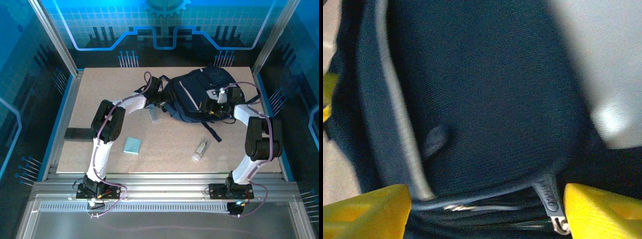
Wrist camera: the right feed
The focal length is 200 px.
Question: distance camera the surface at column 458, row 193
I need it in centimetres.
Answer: 10.2 cm

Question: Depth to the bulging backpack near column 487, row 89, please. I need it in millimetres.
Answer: 105 mm

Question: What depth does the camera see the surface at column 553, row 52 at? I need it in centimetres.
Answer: 8.8 cm

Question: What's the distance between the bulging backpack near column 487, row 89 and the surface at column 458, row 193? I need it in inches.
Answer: 2.2 in

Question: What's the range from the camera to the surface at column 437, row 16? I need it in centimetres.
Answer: 12.6 cm

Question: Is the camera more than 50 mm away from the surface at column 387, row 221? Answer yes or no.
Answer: yes

